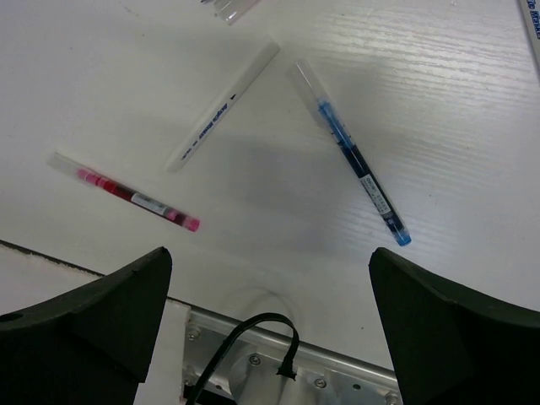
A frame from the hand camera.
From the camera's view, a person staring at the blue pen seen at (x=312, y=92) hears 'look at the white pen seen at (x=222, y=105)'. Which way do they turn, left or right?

Left.

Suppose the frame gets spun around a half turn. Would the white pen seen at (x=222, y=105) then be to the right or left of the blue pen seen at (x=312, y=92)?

Right.

